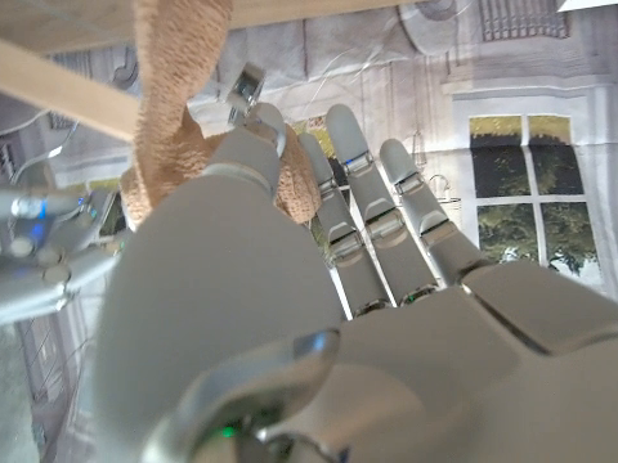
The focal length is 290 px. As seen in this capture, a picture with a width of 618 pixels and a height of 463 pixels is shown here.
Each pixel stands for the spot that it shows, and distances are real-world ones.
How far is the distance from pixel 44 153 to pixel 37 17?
0.934ft

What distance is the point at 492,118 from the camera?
1.392 feet

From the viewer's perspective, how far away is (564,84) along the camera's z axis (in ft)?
1.37

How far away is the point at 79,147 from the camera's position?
718 millimetres

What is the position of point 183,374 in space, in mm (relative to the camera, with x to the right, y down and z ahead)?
(-19, 20, 45)

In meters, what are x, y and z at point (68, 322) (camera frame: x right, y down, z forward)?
(-0.591, 0.209, 0.774)

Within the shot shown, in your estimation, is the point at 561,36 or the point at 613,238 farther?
the point at 561,36

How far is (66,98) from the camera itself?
22.4 cm

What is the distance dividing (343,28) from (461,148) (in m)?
0.29

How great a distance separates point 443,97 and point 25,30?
77.4cm

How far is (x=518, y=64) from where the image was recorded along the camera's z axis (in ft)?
1.42

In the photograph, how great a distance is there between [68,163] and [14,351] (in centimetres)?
50.9

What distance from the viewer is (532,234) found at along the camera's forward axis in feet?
1.27

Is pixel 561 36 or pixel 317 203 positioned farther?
pixel 561 36

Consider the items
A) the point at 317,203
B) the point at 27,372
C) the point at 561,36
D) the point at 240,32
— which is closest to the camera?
the point at 317,203

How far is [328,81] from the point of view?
1.673 ft

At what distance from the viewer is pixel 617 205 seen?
0.40 metres

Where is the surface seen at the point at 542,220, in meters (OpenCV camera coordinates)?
(0.344, -0.015, 0.388)

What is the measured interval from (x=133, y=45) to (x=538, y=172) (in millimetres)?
799

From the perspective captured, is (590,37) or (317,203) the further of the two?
(590,37)

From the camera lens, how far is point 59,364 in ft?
2.60

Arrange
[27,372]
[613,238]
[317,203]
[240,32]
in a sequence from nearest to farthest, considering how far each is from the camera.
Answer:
[317,203]
[613,238]
[240,32]
[27,372]

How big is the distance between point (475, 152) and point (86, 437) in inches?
37.86
